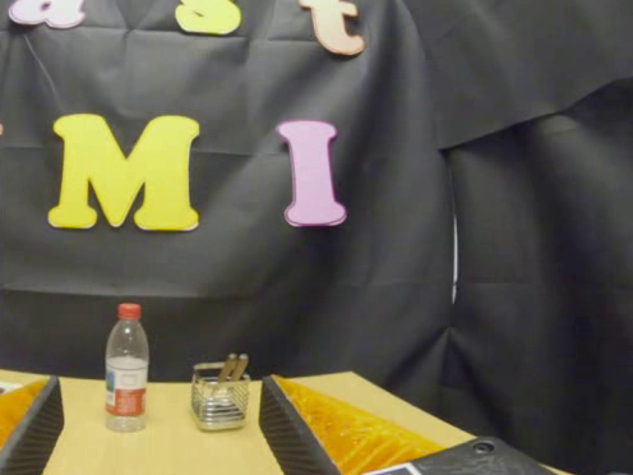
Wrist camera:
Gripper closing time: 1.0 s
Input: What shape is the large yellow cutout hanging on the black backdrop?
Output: The letter M
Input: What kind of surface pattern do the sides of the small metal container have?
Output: Its sides have an open wire grid pattern.
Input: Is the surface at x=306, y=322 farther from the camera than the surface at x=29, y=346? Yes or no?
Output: yes
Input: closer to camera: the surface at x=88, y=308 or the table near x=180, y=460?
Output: the table near x=180, y=460
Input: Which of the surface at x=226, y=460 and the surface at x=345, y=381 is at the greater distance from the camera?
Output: the surface at x=345, y=381
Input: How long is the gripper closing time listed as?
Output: The gripper closing time is listed as 1.0 s.
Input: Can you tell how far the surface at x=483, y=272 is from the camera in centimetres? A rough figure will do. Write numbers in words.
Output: one hundred four centimetres
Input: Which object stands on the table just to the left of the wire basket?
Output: Bottle
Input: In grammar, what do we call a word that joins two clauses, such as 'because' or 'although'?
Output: A word that joins clauses is called a conjunction.
